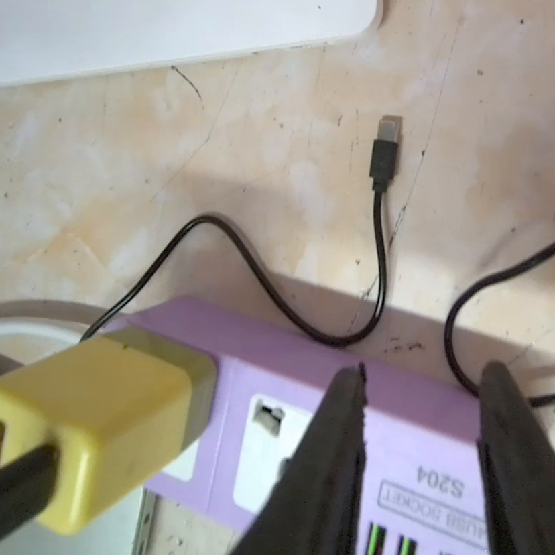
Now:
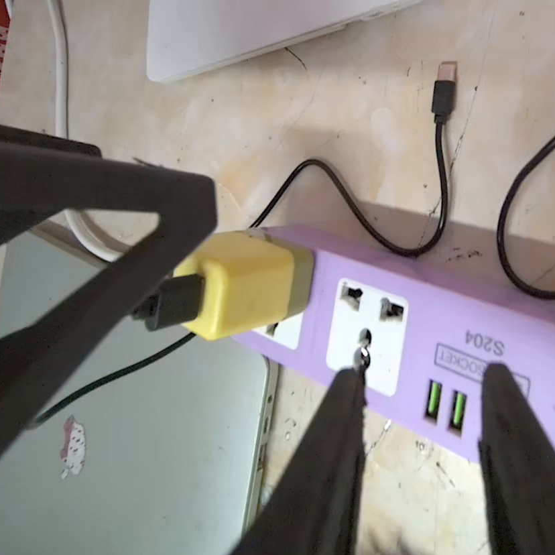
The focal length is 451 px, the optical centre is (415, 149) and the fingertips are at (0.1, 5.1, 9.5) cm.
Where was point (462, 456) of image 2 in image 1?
out of view
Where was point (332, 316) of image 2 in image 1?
[241, 441]
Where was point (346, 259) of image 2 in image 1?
[261, 370]
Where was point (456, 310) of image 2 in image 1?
[405, 442]
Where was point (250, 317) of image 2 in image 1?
[127, 483]
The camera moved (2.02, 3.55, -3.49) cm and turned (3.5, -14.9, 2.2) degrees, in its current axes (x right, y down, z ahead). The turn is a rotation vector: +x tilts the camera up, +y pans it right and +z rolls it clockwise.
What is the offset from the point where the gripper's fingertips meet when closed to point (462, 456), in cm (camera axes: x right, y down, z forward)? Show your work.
Same point in image 1: out of view, so can't triangulate
Depth ≈ 15.4 cm
Right of the camera ≈ 1.6 cm
Down from the camera ≈ 9.8 cm
Offset = (right, down, depth) - fingertips = (1.6, 9.8, 15.4) - (0.1, 5.1, 9.5) = (1.5, 4.7, 5.9) cm
Between the fingers? no
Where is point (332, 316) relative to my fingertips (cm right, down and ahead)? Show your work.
Same point in image 1: (241, 441)
Lens distortion: small
With the camera's turn undone = (241, 441) rotated by (-3.5, 14.9, -2.2) degrees = (373, 467)
Disparity in y = 467 - 316 = 151 px
Pixels from centre = 467 - 149 = 318 px
Depth = (focal length * move down - pixels from centre * move ahead) / disparity = (451 * 3.55 - 318 * (-3.49)) / 151 = (1601.05 - (-1109.82)) / 151 = 2710.87 / 151 = 18.0 cm
Right of the camera ≈ -3.3 cm
Down from the camera ≈ 6.2 cm
Offset = (right, down, depth) - fingertips = (-3.3, 6.2, 18.0) - (0.1, 5.1, 9.5) = (-3.4, 1.1, 8.5) cm
Between the fingers? no
